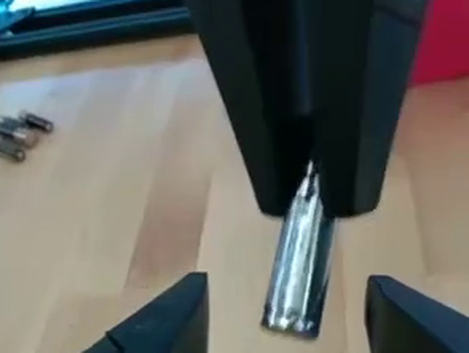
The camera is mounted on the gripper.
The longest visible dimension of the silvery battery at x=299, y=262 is 3 centimetres.
